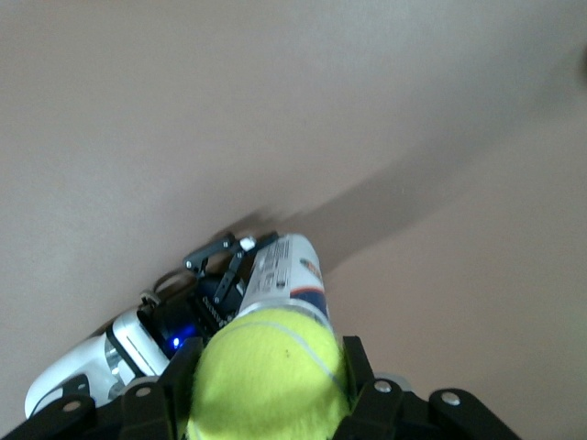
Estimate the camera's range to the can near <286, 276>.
approximately 10.2 inches

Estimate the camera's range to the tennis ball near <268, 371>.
approximately 4.8 inches

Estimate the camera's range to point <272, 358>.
approximately 5.0 inches

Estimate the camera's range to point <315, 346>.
approximately 5.3 inches

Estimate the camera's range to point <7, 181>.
approximately 16.2 inches

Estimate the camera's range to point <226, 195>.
approximately 16.5 inches

